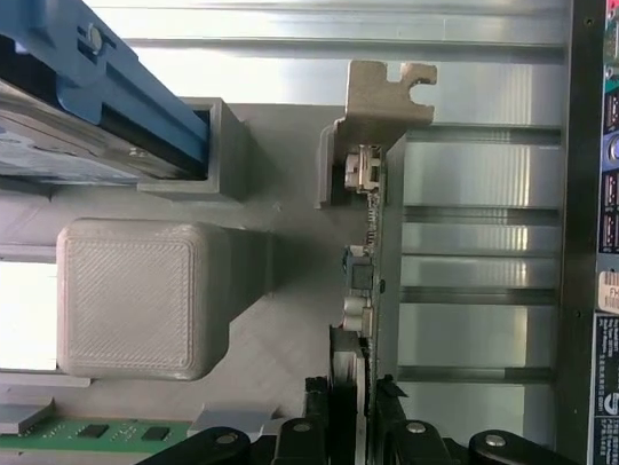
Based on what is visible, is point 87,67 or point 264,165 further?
point 264,165

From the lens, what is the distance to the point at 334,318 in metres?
0.215

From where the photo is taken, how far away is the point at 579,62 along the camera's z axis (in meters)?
0.198

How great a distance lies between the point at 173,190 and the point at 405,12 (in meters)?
0.141

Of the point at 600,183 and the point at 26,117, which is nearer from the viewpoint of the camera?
the point at 26,117

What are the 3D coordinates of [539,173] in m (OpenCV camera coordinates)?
(0.112, -0.029, 0.214)

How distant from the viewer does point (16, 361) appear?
0.681 ft

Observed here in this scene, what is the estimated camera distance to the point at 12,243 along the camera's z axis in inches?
8.65

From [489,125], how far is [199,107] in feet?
0.443

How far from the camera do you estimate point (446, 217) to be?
0.218 m

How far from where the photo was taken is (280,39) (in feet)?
0.736

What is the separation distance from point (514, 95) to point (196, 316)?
7.84 inches

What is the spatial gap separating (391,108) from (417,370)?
148mm

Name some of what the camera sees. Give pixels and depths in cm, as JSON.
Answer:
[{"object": "hard drive", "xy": [33, 146], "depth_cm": 12.4}, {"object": "PC case", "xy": [582, 203], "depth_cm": 19.7}, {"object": "gpu", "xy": [362, 261], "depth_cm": 14.5}, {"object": "tray", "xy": [274, 353], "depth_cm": 21.6}, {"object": "blue plastic carrier", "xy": [102, 77], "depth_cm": 10.1}, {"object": "CPU", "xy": [16, 318], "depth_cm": 20.7}]

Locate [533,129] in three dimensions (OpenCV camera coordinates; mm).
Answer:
(109, -50, 215)

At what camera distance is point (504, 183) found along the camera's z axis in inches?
8.49

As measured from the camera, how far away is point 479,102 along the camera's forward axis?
217 mm

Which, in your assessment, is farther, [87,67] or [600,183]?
[600,183]
